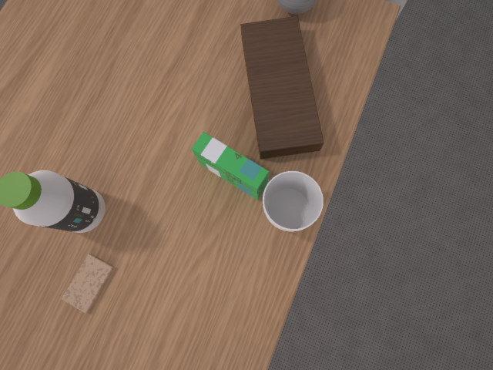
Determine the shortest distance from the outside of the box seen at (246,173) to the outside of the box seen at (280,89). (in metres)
0.021
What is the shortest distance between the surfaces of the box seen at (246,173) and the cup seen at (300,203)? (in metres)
0.005
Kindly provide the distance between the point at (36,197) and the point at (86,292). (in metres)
0.125
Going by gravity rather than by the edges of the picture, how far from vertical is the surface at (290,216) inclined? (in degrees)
90
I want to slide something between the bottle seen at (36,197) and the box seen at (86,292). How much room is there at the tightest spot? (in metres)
0.025
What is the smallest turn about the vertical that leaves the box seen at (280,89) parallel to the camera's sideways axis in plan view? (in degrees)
82
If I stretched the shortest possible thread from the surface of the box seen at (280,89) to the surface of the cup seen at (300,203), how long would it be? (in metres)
0.034
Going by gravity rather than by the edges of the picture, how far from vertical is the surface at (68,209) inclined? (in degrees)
1
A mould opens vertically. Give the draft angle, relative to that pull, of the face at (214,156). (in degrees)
89
